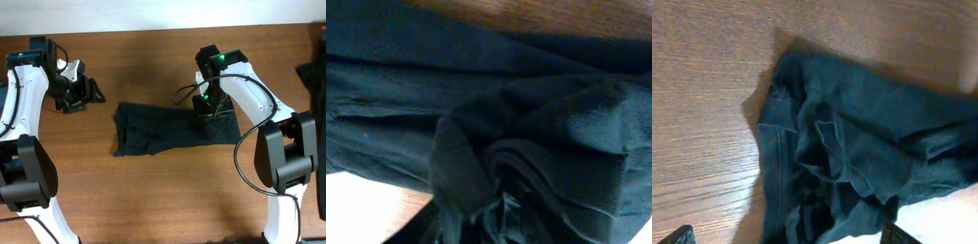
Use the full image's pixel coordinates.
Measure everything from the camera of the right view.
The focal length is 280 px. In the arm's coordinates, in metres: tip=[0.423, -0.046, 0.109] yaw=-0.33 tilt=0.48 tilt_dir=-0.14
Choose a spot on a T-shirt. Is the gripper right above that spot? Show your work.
T-shirt: pixel (859, 148)
Spot straight below the gripper: (710, 131)
Gap right in the image ≈ 0.112 m
Gap up in the image ≈ -0.023 m
Image right, in the arm's axes = (cos(yaw), sin(yaw)) = (cos(-0.33), sin(-0.33)) = (0.946, -0.324)
Image up, in the arm's axes = (-sin(yaw), cos(yaw)) = (0.324, 0.946)
Move = gap right × image right + gap up × image up = 0.112 × (0.946, -0.324) + (-0.023) × (0.324, 0.946) = (0.098, -0.058) m
New position = tip + move = (0.423, -0.046) + (0.098, -0.058) = (0.521, -0.104) m
Distance to move = √(0.098² + (-0.058)²) = 0.114 m
Lined up (within 0.02 m)? 0.114 ≥ 0.02, so no
